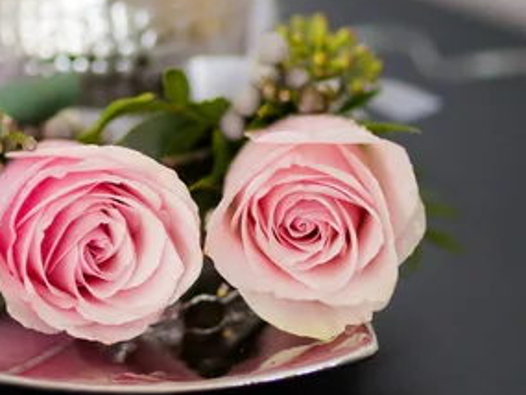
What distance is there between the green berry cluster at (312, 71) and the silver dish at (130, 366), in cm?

It's about 8.2cm.

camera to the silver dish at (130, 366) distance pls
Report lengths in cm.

Somewhere near 44.6cm.

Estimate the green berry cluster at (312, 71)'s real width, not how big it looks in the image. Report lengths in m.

Roughly 0.030m.

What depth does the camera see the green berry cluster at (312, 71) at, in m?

0.465m or so.

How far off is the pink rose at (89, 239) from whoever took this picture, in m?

Its depth is about 0.424m.

